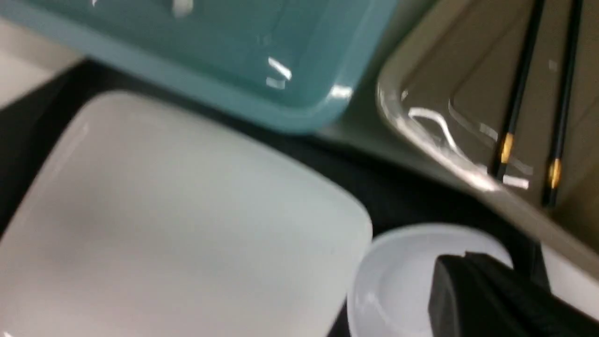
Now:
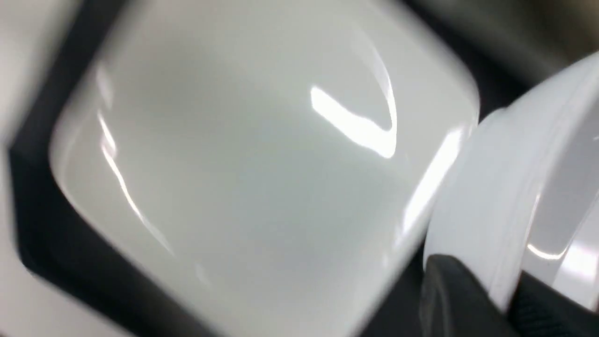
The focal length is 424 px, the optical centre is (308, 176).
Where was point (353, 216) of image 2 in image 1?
out of view
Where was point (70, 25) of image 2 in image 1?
out of view
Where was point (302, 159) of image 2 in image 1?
[211, 307]
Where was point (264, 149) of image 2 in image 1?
[171, 306]
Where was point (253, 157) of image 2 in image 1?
[161, 316]
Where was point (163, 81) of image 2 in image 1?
[53, 264]
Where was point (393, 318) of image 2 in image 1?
out of view
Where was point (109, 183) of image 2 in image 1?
out of view
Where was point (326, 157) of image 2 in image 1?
[235, 300]
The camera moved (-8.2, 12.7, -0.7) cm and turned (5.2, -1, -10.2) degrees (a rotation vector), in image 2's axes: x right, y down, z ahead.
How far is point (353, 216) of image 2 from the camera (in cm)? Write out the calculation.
Match in image 1: out of view, so can't triangulate
Depth by eye ≈ 32.5 cm
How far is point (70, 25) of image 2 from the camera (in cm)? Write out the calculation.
Match in image 1: out of view, so can't triangulate
Depth by eye ≈ 30.6 cm
